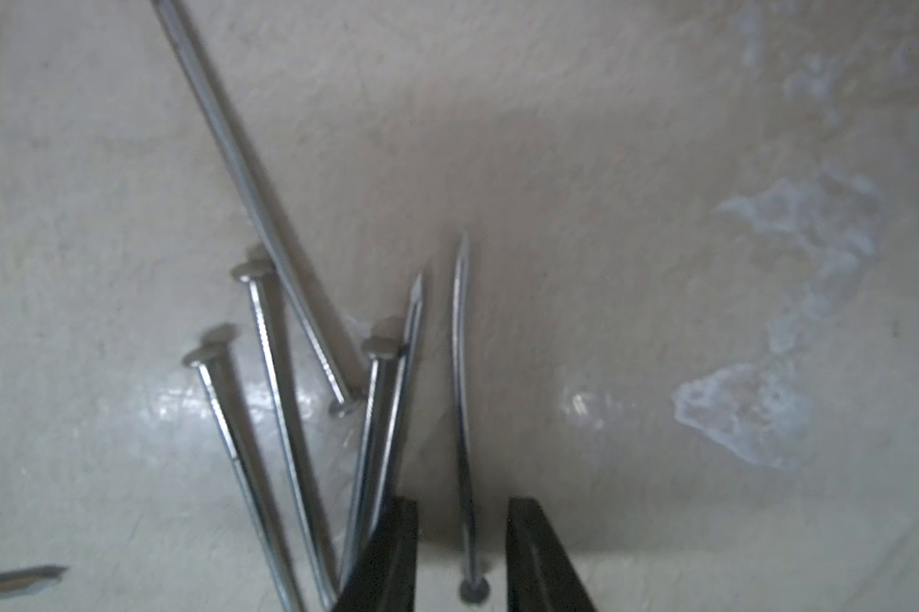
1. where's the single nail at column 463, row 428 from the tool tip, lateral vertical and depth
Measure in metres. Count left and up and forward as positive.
(0.000, 0.017, 0.009)
